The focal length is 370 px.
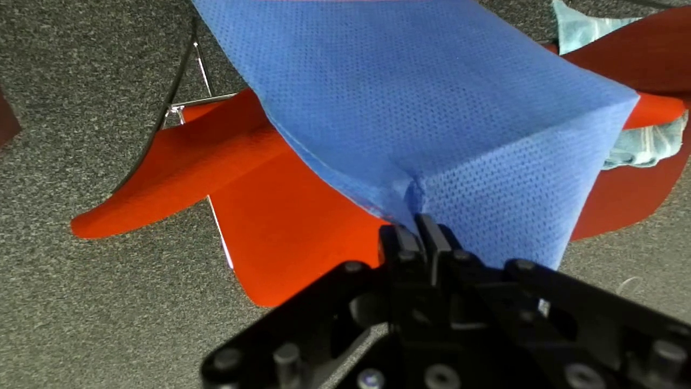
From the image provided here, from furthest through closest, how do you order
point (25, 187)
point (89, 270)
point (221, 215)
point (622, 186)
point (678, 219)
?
point (678, 219)
point (89, 270)
point (25, 187)
point (622, 186)
point (221, 215)

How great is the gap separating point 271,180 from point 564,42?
0.512m

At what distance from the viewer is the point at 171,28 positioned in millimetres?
831

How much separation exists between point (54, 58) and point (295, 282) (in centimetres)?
72.4

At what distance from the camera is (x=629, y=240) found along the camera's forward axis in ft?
5.250

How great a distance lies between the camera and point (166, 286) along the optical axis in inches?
47.75

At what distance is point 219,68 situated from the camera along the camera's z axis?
2.943ft

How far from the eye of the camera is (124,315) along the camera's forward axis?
123.8 centimetres

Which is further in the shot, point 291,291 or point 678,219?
point 678,219

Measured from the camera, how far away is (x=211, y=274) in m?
1.226

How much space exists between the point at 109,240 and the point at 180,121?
0.732m

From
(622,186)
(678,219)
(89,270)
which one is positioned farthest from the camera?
(678,219)

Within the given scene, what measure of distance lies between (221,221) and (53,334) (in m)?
1.051

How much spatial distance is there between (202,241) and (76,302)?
449 millimetres

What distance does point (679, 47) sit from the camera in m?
0.409

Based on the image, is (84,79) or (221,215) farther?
(84,79)

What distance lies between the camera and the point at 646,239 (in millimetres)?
1622

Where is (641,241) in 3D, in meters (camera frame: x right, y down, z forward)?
(1.322, 0.210, 1.624)

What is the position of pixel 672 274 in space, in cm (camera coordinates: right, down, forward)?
(163.4, 39.7, 181.9)

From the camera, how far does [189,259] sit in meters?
1.174

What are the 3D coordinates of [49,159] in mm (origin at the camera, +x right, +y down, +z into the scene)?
(-725, -87, 923)

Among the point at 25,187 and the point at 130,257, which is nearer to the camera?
the point at 25,187

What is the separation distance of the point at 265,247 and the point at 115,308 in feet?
2.885
